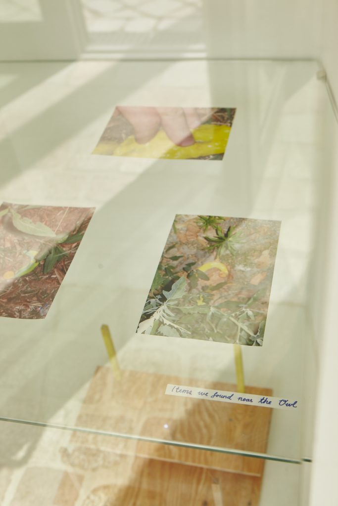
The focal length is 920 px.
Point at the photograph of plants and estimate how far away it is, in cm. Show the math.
Position in the image: (214, 280)
Edges: (165, 335), (265, 220)
Size in the image = sqrt((265 - 165)^2 + (335 - 220)^2) = 152 px
Physical size: about 13.8 cm
Distance = focal length * physical size / size in the image = 920 * 13.8 / 152 = 83.5 cm
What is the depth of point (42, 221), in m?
0.92
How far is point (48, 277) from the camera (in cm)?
86.5
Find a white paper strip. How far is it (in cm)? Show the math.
Position in the image: (232, 397)
Edges: (166, 389), (298, 405)
Size in the image = sqrt((298 - 166)^2 + (405 - 389)^2) = 133 px
Physical size: about 11.0 cm
Distance = focal length * physical size / size in the image = 920 * 11.0 / 133 = 76.1 cm
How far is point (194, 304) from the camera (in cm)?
81.7
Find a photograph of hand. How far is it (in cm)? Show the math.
Position in the image: (167, 133)
Edges: (102, 135), (229, 130)
Size in the image = sqrt((229 - 102)^2 + (135 - 130)^2) = 127 px
Physical size: about 13.9 cm
Distance = focal length * physical size / size in the image = 920 * 13.9 / 127 = 100.7 cm
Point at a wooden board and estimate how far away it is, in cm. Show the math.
Position in the image: (173, 420)
Edges: (83, 403), (266, 439)
Size in the image = sqrt((266 - 83)^2 + (439 - 403)^2) = 187 px
Physical size: about 15.3 cm
Distance = focal length * physical size / size in the image = 920 * 15.3 / 187 = 75.3 cm
